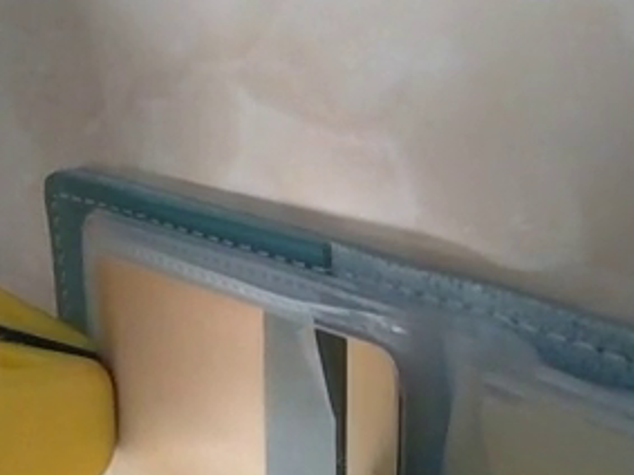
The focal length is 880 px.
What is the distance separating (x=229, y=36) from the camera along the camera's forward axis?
4.18 inches

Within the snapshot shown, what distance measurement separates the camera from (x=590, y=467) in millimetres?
80

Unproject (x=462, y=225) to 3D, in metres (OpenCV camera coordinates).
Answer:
(0.015, -0.001, 0.089)

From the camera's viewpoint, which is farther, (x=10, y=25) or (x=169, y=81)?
(x=10, y=25)

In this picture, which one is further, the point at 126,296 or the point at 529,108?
the point at 126,296

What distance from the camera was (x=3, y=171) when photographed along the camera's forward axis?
0.501ft

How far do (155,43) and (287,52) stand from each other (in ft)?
0.080

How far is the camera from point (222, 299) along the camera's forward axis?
4.35 inches

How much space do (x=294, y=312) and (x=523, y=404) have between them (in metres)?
0.029

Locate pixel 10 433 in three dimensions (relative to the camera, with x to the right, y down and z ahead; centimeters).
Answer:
(-3.7, 2.4, 11.0)

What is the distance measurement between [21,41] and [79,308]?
4.2 centimetres

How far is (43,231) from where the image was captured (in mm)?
148

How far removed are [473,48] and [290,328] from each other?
0.127ft

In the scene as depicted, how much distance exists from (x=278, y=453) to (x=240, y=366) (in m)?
0.011

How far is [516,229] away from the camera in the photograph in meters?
0.085

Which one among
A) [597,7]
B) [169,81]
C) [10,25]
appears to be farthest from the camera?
[10,25]

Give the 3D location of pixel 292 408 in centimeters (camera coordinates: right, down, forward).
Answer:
(-0.3, 2.0, 10.4)

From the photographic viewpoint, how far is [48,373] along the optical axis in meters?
0.117

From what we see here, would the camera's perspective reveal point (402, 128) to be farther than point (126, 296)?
No

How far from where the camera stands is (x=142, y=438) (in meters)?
0.130

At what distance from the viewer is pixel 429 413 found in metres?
0.090

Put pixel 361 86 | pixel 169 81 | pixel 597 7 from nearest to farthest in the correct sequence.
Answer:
1. pixel 597 7
2. pixel 361 86
3. pixel 169 81
